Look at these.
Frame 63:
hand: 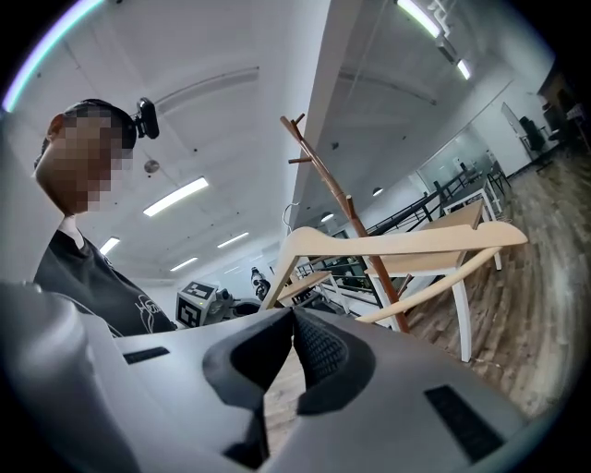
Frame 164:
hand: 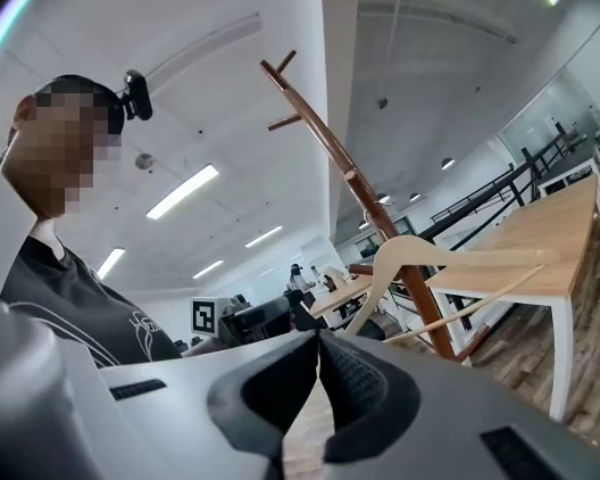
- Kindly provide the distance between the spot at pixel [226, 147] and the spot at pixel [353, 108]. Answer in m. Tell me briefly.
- Roughly 2.01 metres.
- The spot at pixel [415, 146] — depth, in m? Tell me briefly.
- Approximately 3.18 metres.
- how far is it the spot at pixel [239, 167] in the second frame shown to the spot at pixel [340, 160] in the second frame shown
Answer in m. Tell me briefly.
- It comes to 3.07 metres.
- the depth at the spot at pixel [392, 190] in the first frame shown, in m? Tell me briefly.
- 5.24 metres.
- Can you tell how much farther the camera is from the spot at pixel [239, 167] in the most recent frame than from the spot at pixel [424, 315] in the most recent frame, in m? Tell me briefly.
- The spot at pixel [239, 167] in the most recent frame sits 2.68 metres further back.
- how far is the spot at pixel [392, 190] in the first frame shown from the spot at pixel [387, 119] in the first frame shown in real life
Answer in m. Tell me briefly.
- Just about 3.61 metres.
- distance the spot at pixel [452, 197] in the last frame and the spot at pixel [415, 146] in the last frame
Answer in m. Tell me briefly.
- About 2.96 metres, straight-line.
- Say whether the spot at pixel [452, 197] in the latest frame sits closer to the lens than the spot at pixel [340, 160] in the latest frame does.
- Nope
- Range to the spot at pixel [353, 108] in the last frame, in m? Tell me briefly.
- It's 2.09 metres away.
